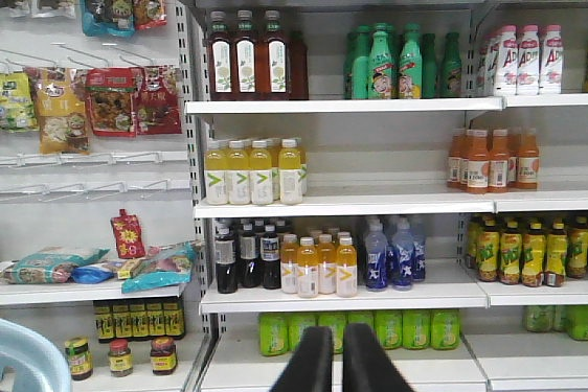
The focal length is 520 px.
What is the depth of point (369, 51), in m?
1.52
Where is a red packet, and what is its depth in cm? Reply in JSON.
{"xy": [127, 227], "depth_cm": 180.5}
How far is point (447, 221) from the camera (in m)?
1.84
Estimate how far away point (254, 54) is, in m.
1.45
